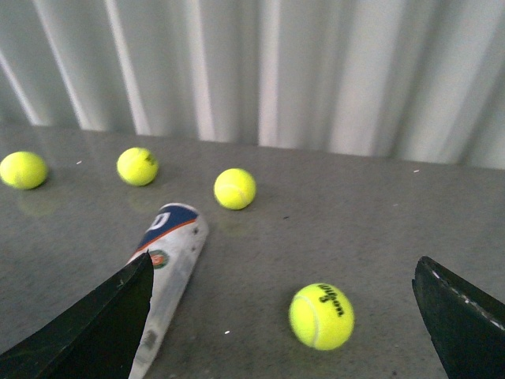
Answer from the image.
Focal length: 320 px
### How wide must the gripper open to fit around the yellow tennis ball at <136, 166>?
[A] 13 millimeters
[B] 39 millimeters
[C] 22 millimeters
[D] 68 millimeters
D

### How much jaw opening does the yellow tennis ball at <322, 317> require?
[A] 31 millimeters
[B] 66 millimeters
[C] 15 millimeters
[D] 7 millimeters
B

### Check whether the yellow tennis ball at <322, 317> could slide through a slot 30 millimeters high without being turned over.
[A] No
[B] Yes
A

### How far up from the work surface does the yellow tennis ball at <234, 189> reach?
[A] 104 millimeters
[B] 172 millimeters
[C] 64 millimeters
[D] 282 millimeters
C

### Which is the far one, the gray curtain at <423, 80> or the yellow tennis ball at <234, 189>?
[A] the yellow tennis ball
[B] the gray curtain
B

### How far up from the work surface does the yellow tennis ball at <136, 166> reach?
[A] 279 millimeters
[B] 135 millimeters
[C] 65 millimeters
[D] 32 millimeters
C

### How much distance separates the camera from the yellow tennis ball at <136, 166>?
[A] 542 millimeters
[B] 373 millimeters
A

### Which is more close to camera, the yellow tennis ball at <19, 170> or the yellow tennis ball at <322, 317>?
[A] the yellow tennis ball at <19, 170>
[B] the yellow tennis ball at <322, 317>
B

